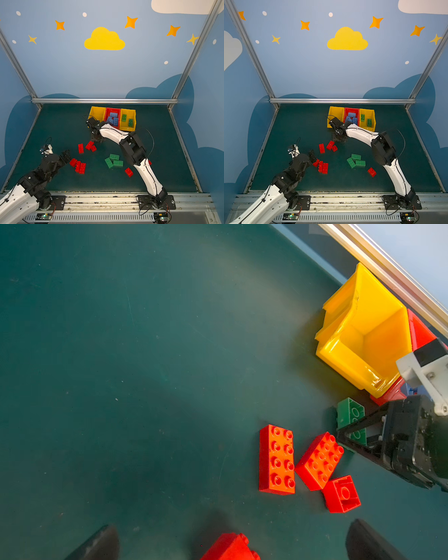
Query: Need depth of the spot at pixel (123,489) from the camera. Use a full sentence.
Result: The photo places the spot at pixel (123,489) at a depth of 179 mm.
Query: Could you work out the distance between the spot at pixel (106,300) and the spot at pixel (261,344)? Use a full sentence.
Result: The estimated distance from the spot at pixel (261,344) to the spot at pixel (106,300) is 187 mm.
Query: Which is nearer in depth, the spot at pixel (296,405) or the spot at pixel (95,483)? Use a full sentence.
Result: Between the spot at pixel (296,405) and the spot at pixel (95,483), the one more in the foreground is the spot at pixel (95,483).
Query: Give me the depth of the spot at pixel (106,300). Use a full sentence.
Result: Seen from the camera, the spot at pixel (106,300) lies at a depth of 238 mm.
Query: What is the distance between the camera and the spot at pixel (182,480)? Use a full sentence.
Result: The depth of the spot at pixel (182,480) is 199 mm.
